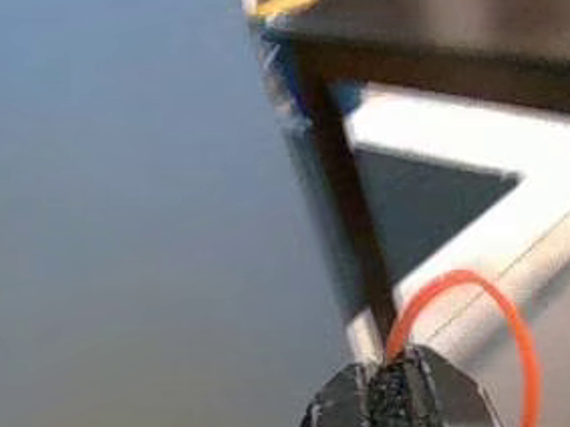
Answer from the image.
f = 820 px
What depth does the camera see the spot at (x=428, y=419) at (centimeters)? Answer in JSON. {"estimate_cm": 8.4}
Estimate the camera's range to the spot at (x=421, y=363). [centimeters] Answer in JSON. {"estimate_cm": 9.3}
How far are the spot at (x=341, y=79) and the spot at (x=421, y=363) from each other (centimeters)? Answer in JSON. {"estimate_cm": 82.1}
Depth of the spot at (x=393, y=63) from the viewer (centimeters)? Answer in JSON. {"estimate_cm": 84.0}
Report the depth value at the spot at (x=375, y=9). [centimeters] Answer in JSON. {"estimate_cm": 90.1}
